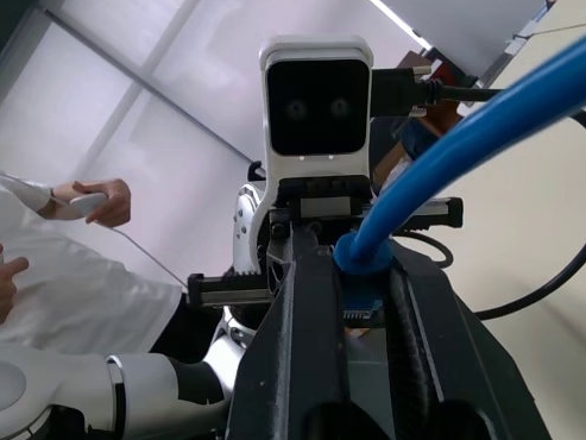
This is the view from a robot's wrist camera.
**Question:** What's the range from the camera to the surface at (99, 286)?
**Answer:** 0.915 metres

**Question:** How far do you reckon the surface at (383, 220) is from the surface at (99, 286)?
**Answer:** 0.937 metres

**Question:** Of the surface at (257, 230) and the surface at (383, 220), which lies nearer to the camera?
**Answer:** the surface at (383, 220)

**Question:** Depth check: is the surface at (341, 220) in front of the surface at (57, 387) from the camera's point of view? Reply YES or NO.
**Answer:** YES

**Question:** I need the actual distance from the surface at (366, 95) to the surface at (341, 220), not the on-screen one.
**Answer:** 0.049 metres

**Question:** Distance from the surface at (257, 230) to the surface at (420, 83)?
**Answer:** 0.095 metres

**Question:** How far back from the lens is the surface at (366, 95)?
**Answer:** 0.180 metres

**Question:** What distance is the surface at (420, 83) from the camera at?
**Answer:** 0.201 metres

